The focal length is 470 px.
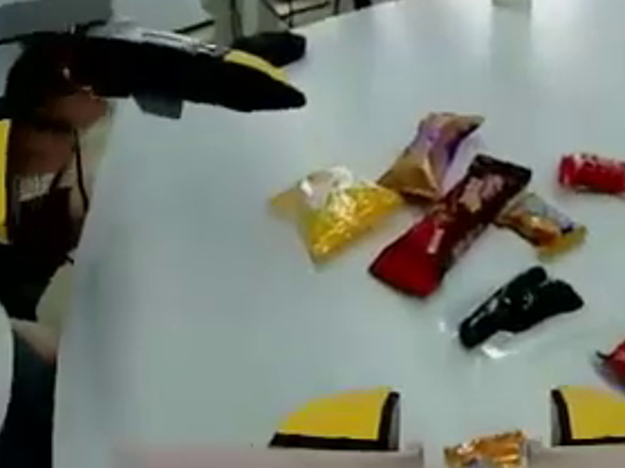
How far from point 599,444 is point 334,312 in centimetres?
14.7

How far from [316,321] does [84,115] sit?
16.3cm

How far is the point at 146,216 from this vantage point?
1.073ft

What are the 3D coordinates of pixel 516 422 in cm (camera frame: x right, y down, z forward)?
(6.7, 6.9, 14.8)

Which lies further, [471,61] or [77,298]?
[471,61]

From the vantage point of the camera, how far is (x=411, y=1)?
0.58m

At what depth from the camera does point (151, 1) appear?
383.1cm

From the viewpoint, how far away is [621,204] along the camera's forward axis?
203mm

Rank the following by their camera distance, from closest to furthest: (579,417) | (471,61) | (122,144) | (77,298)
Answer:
(579,417) < (77,298) < (471,61) < (122,144)

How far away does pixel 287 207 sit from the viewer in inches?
10.90

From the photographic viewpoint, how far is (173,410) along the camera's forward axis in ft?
0.65

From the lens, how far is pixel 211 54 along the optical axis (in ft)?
0.74

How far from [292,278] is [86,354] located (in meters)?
0.13

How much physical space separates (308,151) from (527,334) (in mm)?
205

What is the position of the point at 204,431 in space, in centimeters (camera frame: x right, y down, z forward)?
(-5.1, 8.2, 18.7)

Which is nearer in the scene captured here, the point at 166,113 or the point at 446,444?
the point at 446,444

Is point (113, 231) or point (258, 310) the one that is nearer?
point (258, 310)

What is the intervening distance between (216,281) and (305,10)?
3792mm

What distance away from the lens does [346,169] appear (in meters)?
0.30

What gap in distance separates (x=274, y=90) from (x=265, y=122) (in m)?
0.16

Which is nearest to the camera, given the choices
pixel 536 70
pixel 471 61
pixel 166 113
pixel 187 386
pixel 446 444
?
pixel 446 444

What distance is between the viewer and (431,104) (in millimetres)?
336

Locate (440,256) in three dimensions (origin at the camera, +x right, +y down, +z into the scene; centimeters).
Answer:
(5.6, 1.0, 20.6)
